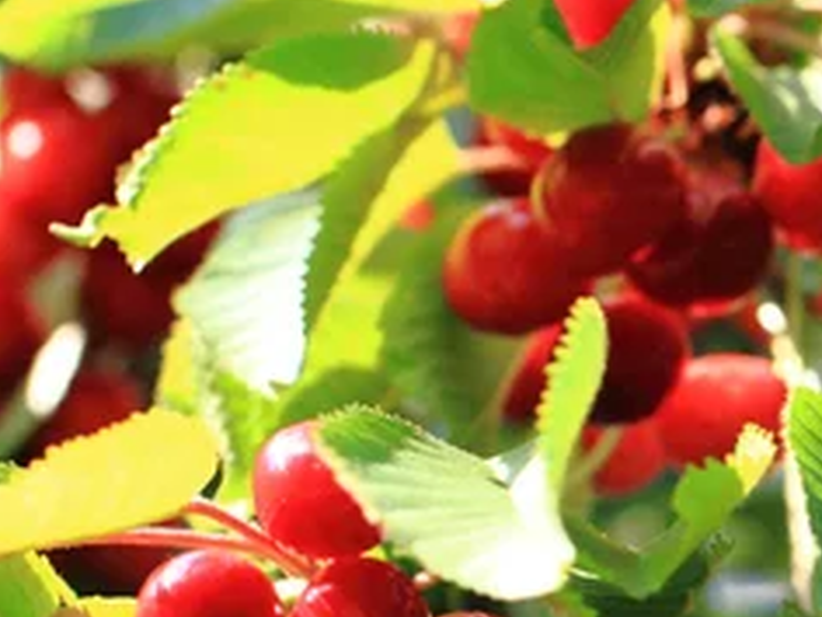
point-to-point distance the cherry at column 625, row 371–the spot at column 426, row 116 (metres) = 0.042
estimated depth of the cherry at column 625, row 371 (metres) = 0.496
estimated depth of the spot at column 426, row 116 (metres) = 0.501
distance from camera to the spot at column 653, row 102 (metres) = 0.498
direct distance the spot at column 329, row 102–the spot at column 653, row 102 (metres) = 0.042
